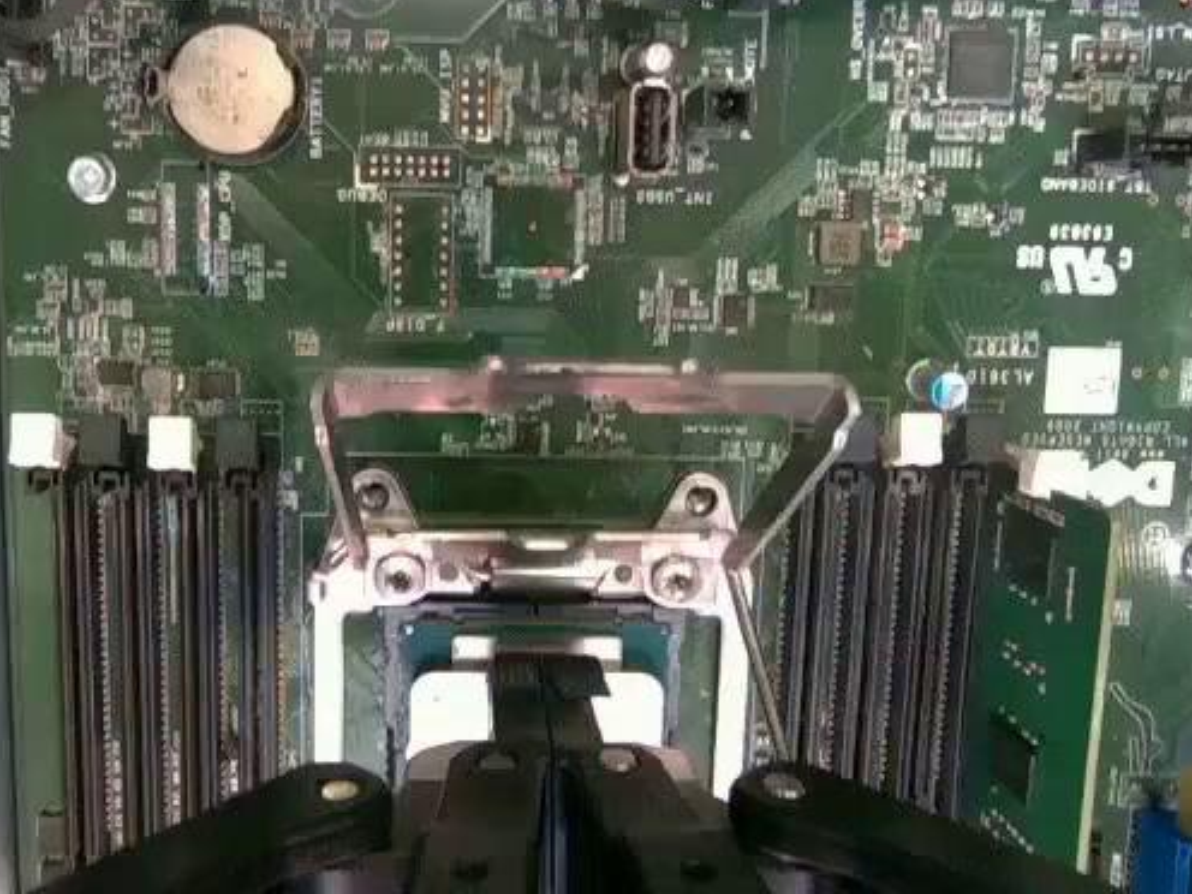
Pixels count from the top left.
1. At which pixel can you see the green motherboard, and how far away, in cm?
(801,102), 15.9 centimeters
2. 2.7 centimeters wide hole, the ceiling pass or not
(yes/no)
No ceiling in view, so I can't say.
3. At which pixel can you see any open socket, and how far away, in cm?
(537,573), 15.2 centimeters
4. Is a white sticker in the frame? (yes/no)
Yes.
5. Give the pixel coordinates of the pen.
No pen in view, so I can't say.
